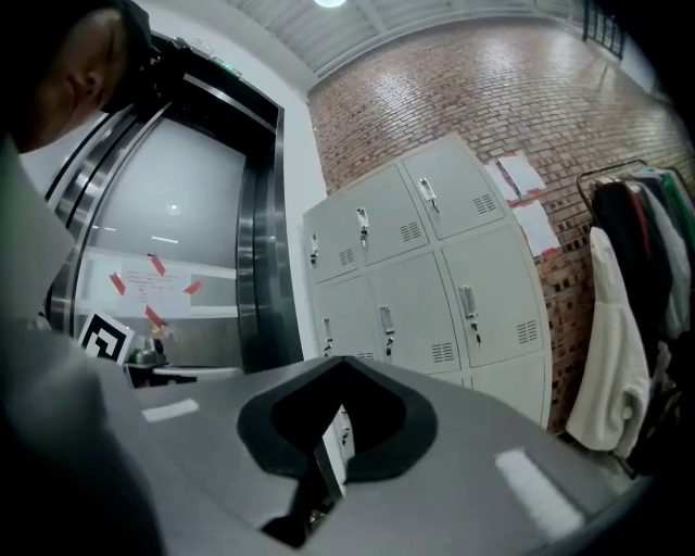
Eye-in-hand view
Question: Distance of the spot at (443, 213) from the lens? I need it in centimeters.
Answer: Around 52.6 cm.

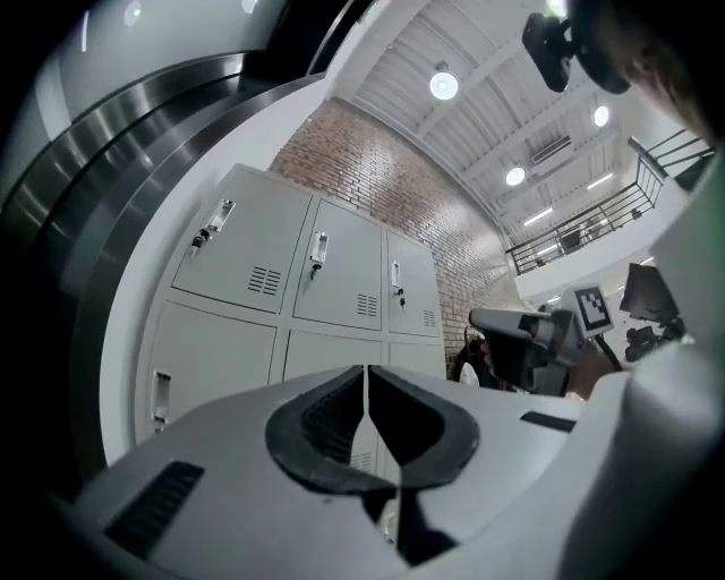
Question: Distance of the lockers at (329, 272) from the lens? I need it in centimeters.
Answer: Around 47.5 cm.

